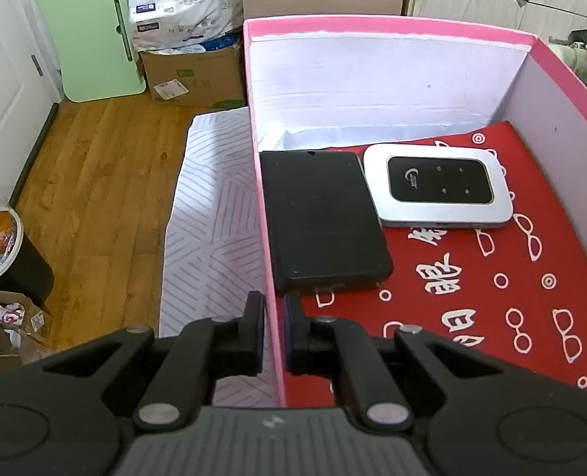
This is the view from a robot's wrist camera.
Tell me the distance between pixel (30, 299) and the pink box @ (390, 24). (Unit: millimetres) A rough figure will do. 1047 mm
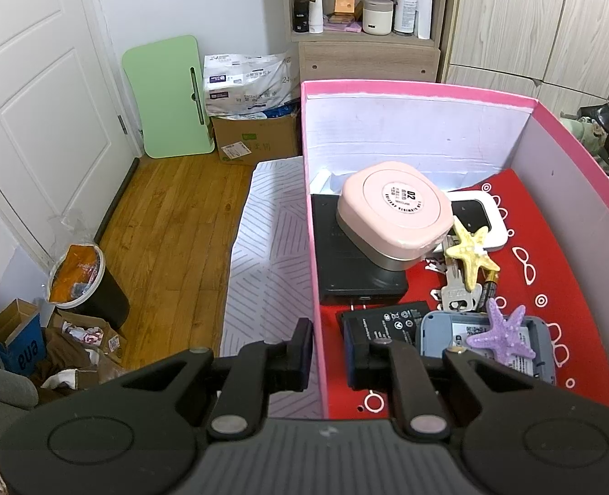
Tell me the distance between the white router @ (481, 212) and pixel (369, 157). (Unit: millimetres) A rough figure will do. 104 mm
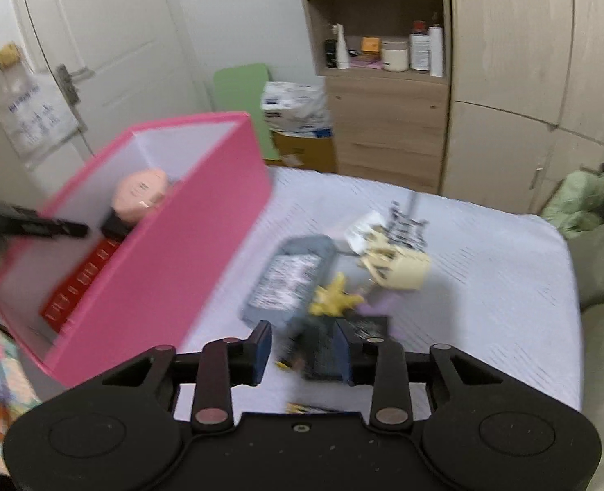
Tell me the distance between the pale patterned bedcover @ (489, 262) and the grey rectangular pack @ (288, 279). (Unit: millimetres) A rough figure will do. 191 mm
